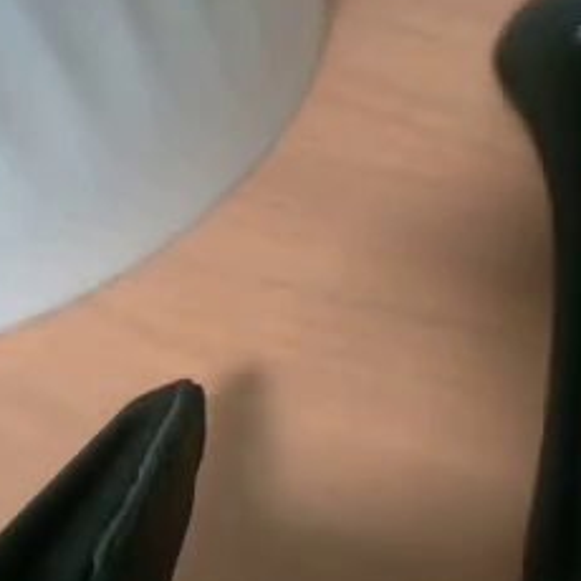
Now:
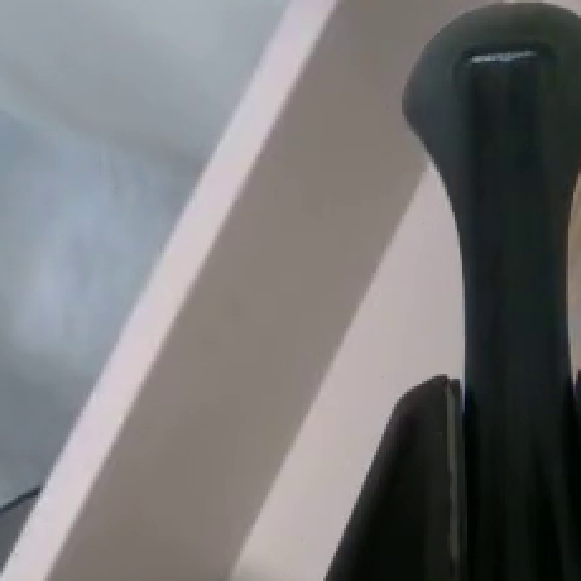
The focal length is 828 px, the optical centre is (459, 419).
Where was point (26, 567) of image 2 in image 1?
out of view
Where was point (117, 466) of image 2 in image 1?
out of view
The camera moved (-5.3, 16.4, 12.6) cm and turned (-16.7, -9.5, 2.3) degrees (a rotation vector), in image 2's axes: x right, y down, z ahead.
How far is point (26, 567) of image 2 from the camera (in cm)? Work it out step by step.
Match in image 1: out of view, so can't triangulate
Depth ≈ 31.9 cm
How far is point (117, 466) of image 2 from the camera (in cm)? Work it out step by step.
Match in image 1: out of view, so can't triangulate
Depth ≈ 34.6 cm
